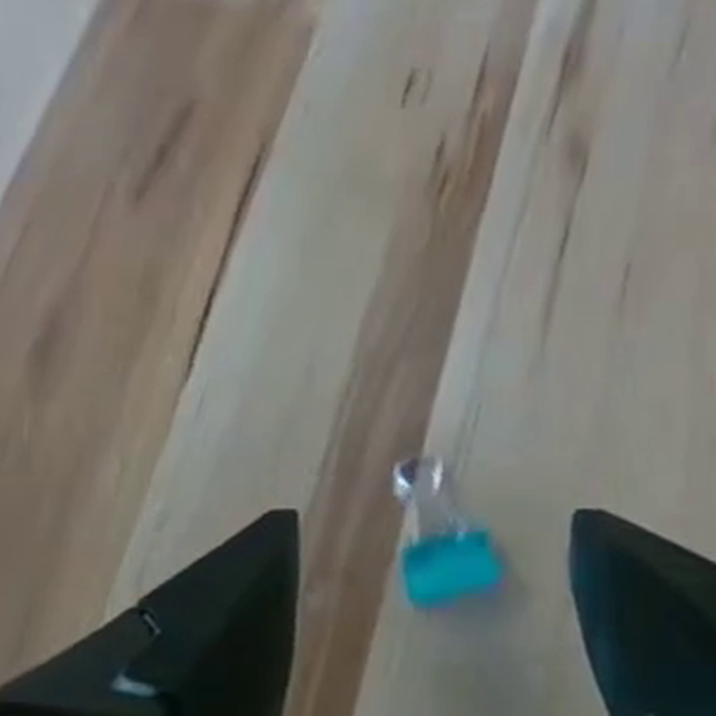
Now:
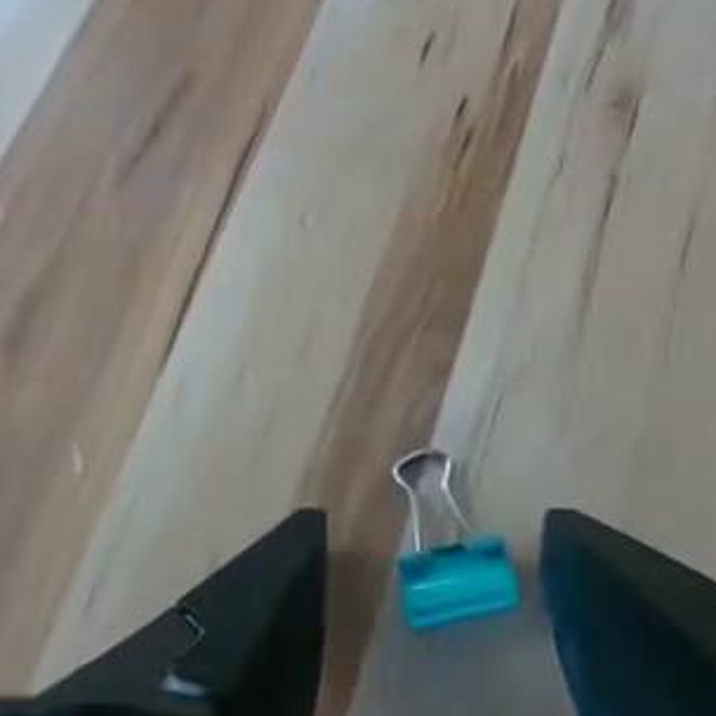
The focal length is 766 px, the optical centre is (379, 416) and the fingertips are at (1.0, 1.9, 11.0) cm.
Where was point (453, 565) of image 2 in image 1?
[446, 556]
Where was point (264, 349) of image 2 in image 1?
[276, 366]
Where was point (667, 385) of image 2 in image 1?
[611, 400]
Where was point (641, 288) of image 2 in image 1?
[591, 317]
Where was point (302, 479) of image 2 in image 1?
[316, 484]
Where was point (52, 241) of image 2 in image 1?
[72, 258]
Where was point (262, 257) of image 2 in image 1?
[269, 281]
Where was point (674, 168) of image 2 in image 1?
[617, 213]
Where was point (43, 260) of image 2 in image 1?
[64, 276]
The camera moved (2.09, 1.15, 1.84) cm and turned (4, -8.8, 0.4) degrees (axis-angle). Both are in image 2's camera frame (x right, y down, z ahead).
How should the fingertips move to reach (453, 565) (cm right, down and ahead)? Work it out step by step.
In image 1: (446, 556)
Lens distortion: small
Without the rotation = (446, 556) rotated by (-4, 8.8, -0.4) degrees = (570, 616)
Parallax in x = 570 − 453 = 117 px
Pixels from centre = 570 − 379 = 191 px
Depth = (focal length × move right − pixels from centre × move ahead) ÷ parallax = (766 × 2.09 − 191 × 1.84) ÷ 117 = (1600.94 − 351.44) ÷ 117 = 1249.5 ÷ 117 = 10.7 cm
Right of the camera = (x − centre x) × depth ÷ focal length = (453 − 379) × 10.7 ÷ 766 = 1.0 cm
Down from the camera = (y − centre y) × depth ÷ focal length = (565 − 416) × 10.7 ÷ 766 = 2.1 cm
Offset = (right, down, depth) − fingertips = (1.0, 2.1, 10.7) − (1.0, 1.9, 11.0) = (0.0, 0.2, -0.3) cm
Between the fingers? yes
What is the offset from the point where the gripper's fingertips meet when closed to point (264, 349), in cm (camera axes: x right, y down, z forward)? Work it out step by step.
In image 1: (276, 366)
Lens distortion: small
Without the rotation = (276, 366) rotated by (-4, 8.8, -0.4) degrees = (394, 420)
Parallax in x = 394 − 264 = 130 px
Pixels from centre = 394 − 379 = 15 px
Depth = (focal length × move right − pixels from centre × move ahead) ÷ parallax = (766 × 2.09 − 15 × 1.84) ÷ 130 = (1600.94 − 27.6) ÷ 130 = 1573.34 ÷ 130 = 12.1 cm
Right of the camera = (x − centre x) × depth ÷ focal length = (264 − 379) × 12.1 ÷ 766 = -1.8 cm
Down from the camera = (y − centre y) × depth ÷ focal length = (349 − 416) × 12.1 ÷ 766 = -1.1 cm
Offset = (right, down, depth) − fingertips = (-1.8, -1.1, 12.1) − (1.0, 1.9, 11.0) = (-2.8, -3.0, 1.1) cm
Between the fingers? no
